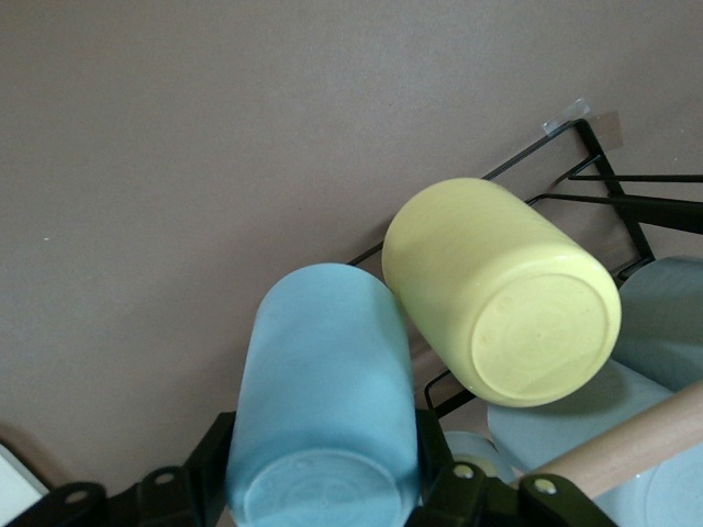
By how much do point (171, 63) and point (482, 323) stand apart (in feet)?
0.800

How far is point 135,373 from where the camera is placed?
30.5 centimetres

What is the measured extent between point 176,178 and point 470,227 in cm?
20.4

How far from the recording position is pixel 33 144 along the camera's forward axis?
26.7cm

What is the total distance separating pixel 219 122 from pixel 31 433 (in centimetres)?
26.9

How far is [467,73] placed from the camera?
264 mm

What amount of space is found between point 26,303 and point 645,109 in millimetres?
433

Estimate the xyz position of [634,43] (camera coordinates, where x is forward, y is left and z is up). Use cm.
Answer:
(26.3, -17.4, 14.0)

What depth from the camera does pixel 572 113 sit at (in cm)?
27.1

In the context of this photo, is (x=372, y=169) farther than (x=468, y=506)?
Yes

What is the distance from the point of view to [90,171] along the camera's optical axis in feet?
0.893

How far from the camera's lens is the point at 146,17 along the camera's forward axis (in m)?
0.253

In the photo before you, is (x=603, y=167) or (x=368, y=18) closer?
(x=368, y=18)

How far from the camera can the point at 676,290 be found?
0.191m

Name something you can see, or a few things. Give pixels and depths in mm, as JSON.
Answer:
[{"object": "rod", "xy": [637, 446], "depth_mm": 126}, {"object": "yellow cup", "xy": [500, 291], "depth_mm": 130}, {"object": "blue cup", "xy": [324, 417], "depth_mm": 115}]

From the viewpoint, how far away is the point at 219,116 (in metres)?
0.267

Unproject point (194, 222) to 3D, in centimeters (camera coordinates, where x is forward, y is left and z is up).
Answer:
(28.1, 10.6, 3.0)

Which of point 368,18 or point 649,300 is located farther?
point 368,18
